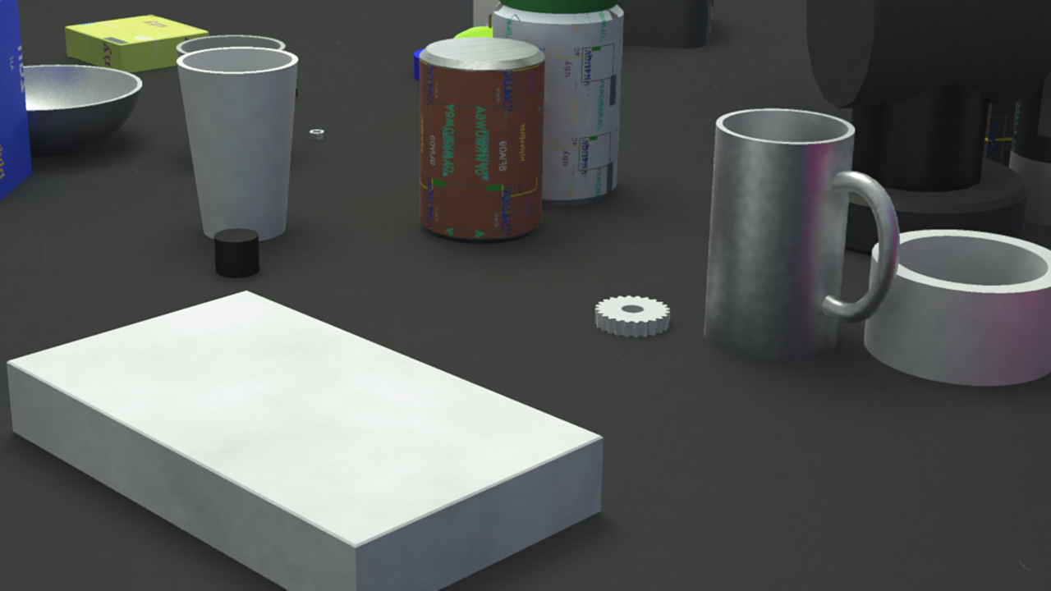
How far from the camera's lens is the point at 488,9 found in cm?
148.1

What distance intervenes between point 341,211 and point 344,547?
0.493 meters

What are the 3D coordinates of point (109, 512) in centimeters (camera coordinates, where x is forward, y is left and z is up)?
(69.4, 16.8, -8.8)

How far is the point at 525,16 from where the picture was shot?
105.3 centimetres

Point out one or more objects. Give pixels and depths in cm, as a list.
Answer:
- box (130, 43): 140.5 cm
- mug (787, 235): 83.2 cm

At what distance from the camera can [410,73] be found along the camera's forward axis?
1432 mm

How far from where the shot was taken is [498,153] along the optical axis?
0.998 metres

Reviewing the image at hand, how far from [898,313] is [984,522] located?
0.164 m

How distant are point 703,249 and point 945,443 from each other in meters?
0.277

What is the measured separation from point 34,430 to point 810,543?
336 mm

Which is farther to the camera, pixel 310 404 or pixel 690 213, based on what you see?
pixel 690 213

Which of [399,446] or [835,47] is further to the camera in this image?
[835,47]

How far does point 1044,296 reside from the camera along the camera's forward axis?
32.47 inches

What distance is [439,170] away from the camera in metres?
1.008

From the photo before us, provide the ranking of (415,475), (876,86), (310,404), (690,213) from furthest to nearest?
(690,213) → (876,86) → (310,404) → (415,475)

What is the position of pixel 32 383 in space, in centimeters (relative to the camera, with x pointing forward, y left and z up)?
(73.9, 21.2, -3.8)

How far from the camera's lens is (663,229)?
1.052 metres

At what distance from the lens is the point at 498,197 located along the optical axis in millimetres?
1007
